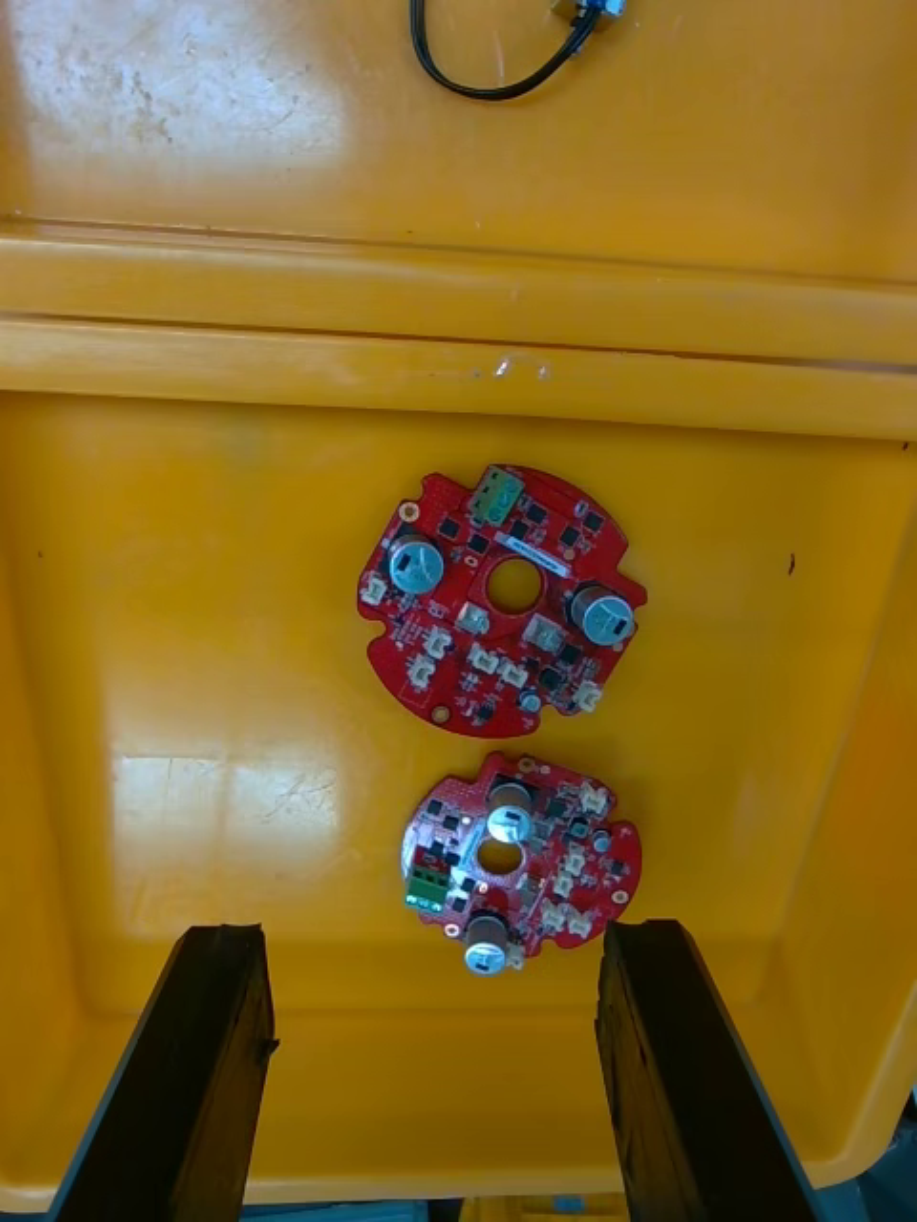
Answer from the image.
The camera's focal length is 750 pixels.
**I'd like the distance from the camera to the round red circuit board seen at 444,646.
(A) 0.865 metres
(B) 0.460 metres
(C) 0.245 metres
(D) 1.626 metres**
(C)

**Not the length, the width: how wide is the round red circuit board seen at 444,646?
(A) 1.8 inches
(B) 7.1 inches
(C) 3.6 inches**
(C)

